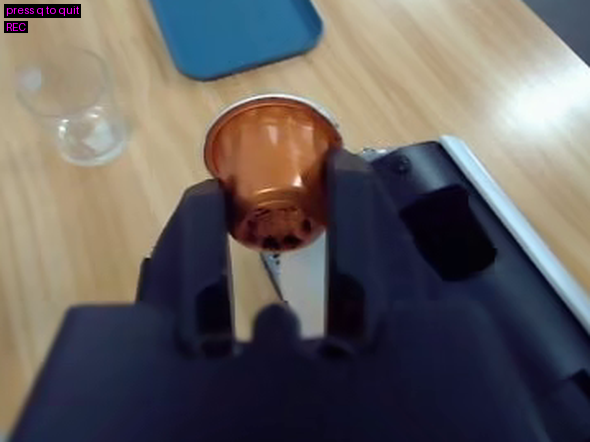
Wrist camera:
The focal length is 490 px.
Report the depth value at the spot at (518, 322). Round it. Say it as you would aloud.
eighteen centimetres
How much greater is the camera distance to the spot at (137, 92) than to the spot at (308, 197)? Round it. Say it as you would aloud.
thirty-seven centimetres
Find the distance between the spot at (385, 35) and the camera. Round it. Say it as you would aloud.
fifty-three centimetres
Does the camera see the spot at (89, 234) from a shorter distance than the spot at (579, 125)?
yep
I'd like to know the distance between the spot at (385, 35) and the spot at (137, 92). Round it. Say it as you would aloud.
twenty-seven centimetres
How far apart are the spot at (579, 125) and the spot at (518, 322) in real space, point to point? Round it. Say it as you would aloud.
thirty-nine centimetres
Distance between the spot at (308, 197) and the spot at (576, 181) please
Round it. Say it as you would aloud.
forty-three centimetres
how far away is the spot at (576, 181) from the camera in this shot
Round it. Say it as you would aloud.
forty-six centimetres
